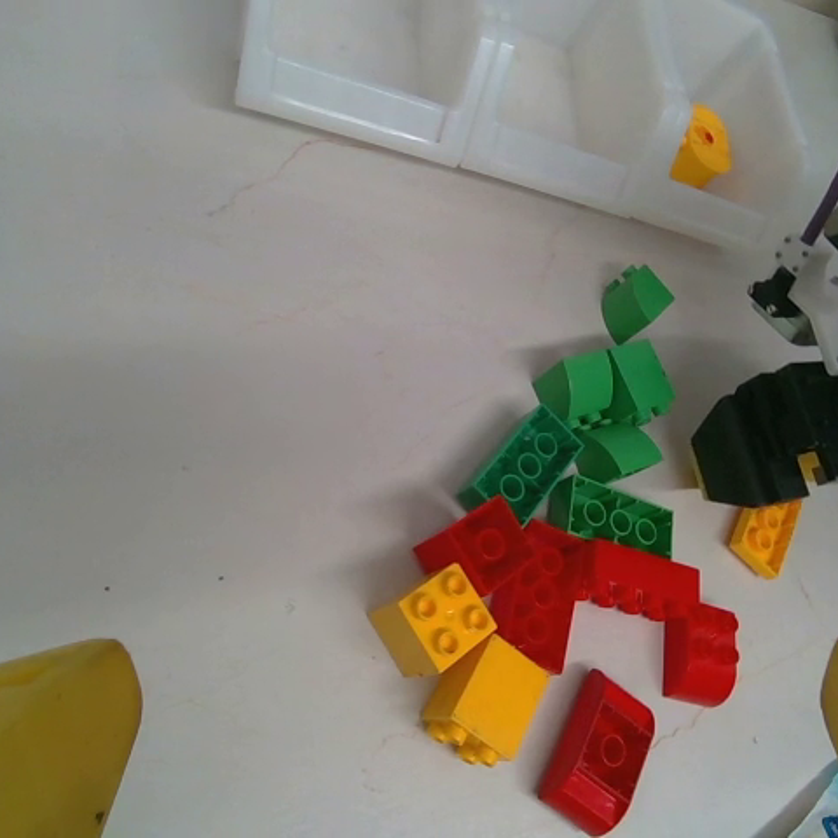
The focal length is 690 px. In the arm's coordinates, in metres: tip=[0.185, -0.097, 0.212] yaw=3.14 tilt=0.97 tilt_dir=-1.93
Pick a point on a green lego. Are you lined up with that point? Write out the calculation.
Green lego: at (529, 463)
Spot straight below the gripper: (238, 712)
Error right in the image: about 0.119 m
Error up in the image: about 0.111 m
Image right, in the arm's axes = (cos(yaw), sin(yaw)) = (cos(3.14), sin(3.14)) = (-1.000, 0.002)
Image up, in the arm's axes = (-sin(yaw), cos(yaw)) = (-0.002, -1.000)
Move = error right * image right + error up * image up = 0.119 * (-1.000, 0.002) + 0.111 * (-0.002, -1.000) = (-0.119, -0.111) m
New position = tip + move = (0.185, -0.097) + (-0.119, -0.111) = (0.066, -0.208) m
Distance to move = sqrt((-0.119)^2 + (-0.111)^2) = 0.163 m
Lined up (within 0.02 m)? 0.163 >= 0.02, so no
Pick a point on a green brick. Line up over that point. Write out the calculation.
Green brick: at (634, 297)
Spot straight below the gripper: (238, 712)
Error right in the image: about 0.189 m
Error up in the image: about 0.220 m
Image right, in the arm's axes = (cos(yaw), sin(yaw)) = (cos(3.14), sin(3.14)) = (-1.000, 0.002)
Image up, in the arm's axes = (-sin(yaw), cos(yaw)) = (-0.002, -1.000)
Move = error right * image right + error up * image up = 0.189 * (-1.000, 0.002) + 0.220 * (-0.002, -1.000) = (-0.189, -0.220) m
New position = tip + move = (0.185, -0.097) + (-0.189, -0.220) = (-0.004, -0.317) m
Distance to move = sqrt((-0.189)^2 + (-0.220)^2) = 0.290 m
Lined up to begin with (within 0.02 m)? 0.290 >= 0.02, so no
